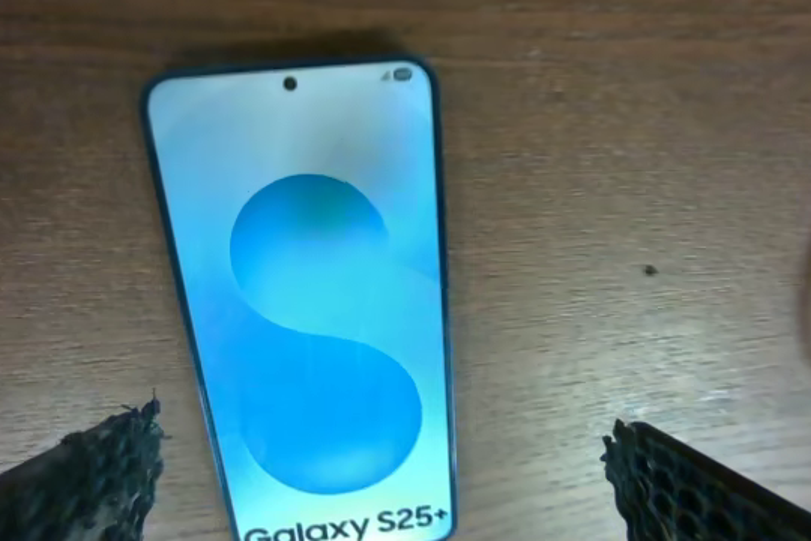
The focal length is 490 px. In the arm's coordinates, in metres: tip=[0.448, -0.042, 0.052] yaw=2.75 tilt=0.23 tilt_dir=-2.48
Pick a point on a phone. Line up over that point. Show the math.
Phone: pixel (307, 286)
Going straight down, the gripper lands at: (371, 341)
Error right in the image: about -0.018 m
Error up in the image: about 0.017 m
Image right, in the arm's axes = (cos(yaw), sin(yaw)) = (cos(2.75), sin(2.75)) = (-0.924, 0.382)
Image up, in the arm's axes = (-sin(yaw), cos(yaw)) = (-0.382, -0.924)
Move = error right * image right + error up * image up = -0.018 * (-0.924, 0.382) + 0.017 * (-0.382, -0.924) = (0.010, -0.023) m
Target = tip + move = (0.448, -0.042) + (0.010, -0.023) = (0.458, -0.065) m
Distance to move = sqrt(0.010^2 + (-0.023)^2) = 0.025 m
Lined up to begin with (within 0.02 m)? 0.025 >= 0.02, so no
